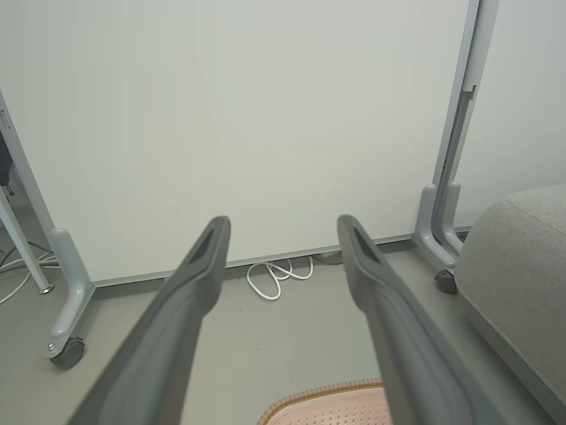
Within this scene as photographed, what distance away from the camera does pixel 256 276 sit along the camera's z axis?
2.796 ft

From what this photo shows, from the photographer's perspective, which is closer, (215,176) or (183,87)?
(183,87)

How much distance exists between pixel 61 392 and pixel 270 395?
0.42 metres

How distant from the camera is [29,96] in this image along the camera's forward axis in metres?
0.53

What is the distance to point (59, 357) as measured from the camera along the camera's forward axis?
0.60 meters

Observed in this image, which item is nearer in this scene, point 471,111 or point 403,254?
point 471,111

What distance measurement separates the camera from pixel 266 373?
59.8 centimetres

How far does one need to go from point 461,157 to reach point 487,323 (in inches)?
17.58

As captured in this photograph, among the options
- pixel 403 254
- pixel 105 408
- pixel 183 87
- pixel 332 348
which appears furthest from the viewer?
pixel 403 254

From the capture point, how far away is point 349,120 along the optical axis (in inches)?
26.15

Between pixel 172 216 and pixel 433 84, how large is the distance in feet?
2.29

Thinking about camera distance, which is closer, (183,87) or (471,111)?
(183,87)

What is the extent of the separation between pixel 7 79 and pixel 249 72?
1.458 ft

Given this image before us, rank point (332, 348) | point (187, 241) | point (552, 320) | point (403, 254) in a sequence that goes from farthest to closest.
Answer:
point (403, 254)
point (187, 241)
point (332, 348)
point (552, 320)

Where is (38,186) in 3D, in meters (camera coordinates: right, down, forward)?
(-0.518, -0.054, 0.611)

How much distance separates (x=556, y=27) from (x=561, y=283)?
65.5cm

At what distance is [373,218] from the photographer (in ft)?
2.68

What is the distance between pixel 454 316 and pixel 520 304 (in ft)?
0.85

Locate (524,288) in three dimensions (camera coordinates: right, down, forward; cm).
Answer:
(39.9, 12.7, 45.3)

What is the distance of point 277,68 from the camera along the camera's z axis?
23.00 inches

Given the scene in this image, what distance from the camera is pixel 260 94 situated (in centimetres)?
60.4

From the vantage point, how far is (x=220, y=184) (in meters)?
0.68

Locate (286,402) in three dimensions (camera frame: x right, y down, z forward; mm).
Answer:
(6, 262, 399)
